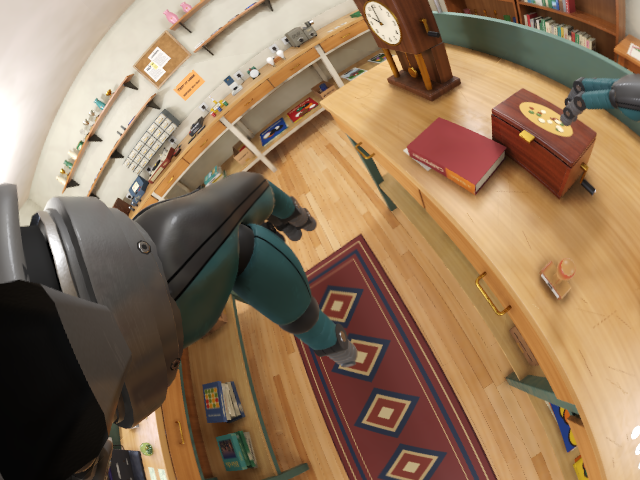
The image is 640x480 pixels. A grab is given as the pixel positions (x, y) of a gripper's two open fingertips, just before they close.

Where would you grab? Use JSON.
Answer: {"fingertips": [[552, 260], [571, 286]]}

